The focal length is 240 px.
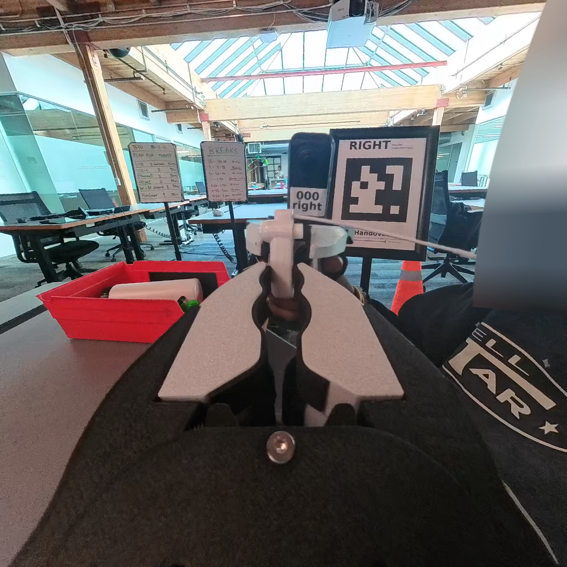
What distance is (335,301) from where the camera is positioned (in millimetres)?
97

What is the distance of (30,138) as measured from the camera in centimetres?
404.7

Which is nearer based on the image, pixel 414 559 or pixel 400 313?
pixel 414 559

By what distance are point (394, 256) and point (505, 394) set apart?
395 mm

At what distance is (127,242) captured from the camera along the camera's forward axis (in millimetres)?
3072

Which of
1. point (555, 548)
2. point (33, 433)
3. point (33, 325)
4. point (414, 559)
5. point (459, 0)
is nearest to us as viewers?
point (414, 559)

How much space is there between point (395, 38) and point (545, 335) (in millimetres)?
6612

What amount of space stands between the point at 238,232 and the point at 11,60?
17.137 feet

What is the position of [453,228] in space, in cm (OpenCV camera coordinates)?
(140.5, -45.5, 196.6)

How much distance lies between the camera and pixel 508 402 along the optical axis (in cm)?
20.4

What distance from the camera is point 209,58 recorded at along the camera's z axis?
4948 mm

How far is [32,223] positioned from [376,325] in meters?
2.95

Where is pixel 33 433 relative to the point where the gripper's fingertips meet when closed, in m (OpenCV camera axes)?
(-0.310, 0.197, 0.153)

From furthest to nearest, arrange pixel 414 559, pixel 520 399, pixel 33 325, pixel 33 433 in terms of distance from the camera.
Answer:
pixel 33 325 > pixel 33 433 > pixel 520 399 > pixel 414 559

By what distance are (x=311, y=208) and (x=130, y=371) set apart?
232 mm

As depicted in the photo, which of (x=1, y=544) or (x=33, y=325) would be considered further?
(x=33, y=325)

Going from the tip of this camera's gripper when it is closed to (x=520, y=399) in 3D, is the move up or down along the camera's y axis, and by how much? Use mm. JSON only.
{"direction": "down", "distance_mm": 106}

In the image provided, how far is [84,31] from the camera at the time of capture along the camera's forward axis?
3.34 metres

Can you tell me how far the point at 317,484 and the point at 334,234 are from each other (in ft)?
0.43

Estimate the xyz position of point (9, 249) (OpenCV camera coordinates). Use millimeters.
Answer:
(-4692, -579, 4070)

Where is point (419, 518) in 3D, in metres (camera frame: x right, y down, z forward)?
(0.023, 0.040, 0.040)

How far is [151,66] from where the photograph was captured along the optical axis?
15.118 feet

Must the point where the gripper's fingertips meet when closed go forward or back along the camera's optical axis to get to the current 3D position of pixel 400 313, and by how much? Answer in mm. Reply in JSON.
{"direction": "forward", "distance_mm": 234}

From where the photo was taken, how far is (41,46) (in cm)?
343.7

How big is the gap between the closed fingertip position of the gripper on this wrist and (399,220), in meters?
0.52

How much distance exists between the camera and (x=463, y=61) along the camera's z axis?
455.4cm
